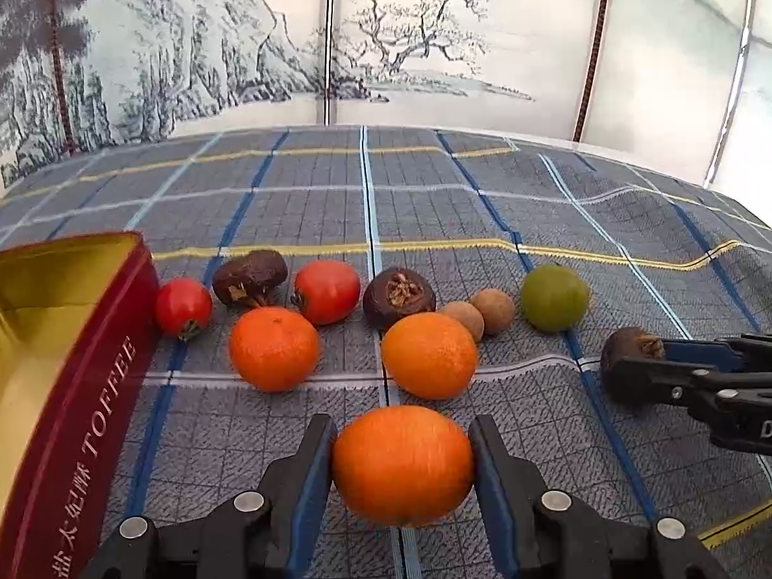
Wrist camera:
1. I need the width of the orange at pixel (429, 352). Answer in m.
0.039
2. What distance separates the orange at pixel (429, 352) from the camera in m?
0.155
